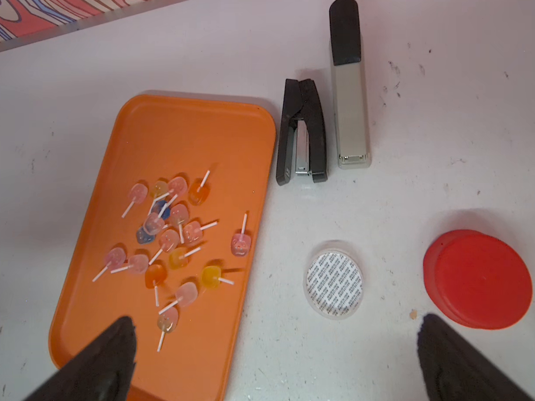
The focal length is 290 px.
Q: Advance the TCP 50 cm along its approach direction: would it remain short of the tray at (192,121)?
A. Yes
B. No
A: B
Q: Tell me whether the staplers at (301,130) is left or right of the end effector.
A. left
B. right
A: B
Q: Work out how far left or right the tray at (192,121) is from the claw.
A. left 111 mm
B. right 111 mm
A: A
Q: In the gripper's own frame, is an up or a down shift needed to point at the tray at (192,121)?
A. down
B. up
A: A
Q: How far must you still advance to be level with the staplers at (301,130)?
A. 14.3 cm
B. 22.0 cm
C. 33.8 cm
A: B
